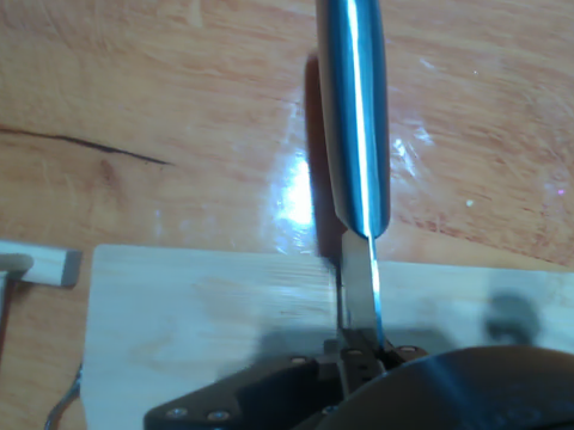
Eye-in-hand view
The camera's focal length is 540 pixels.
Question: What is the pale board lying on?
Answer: The pale board is lying on a wooden table.

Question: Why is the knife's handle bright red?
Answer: It's not red; it's shiny silver.

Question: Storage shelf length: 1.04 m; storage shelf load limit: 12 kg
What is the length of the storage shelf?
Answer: 1.04 m

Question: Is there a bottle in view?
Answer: No, there is no bottle in view.

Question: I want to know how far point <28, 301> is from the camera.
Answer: 0.303 metres

